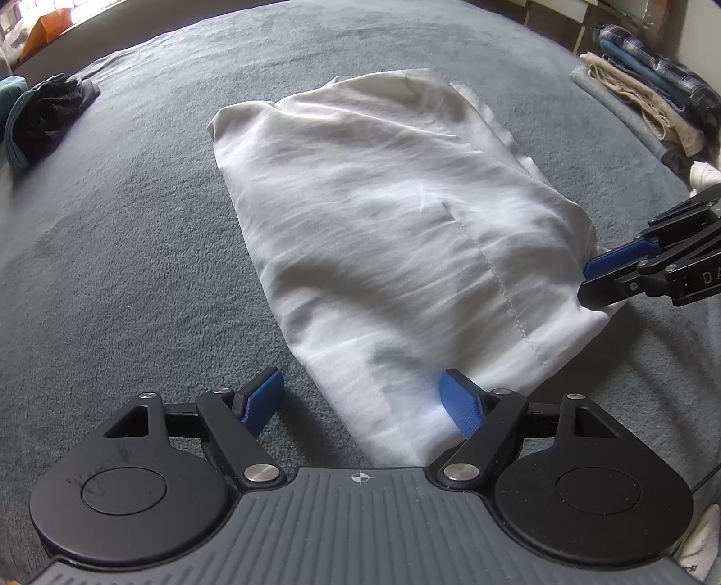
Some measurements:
Could you work out the distance between the grey bed cover at pixel (113, 270) and pixel (139, 465)? In cm, please.
18.4 cm
Work out how far the grey bed cover at pixel (113, 270) is from the camera's viewpoint. In cm, please.
18.2 cm
Need depth of the white garment at pixel (397, 243) from the camera. In cm, please.
17.5 cm
Which one's further back, pixel (572, 146) or pixel (472, 178)?
Pixel (572, 146)
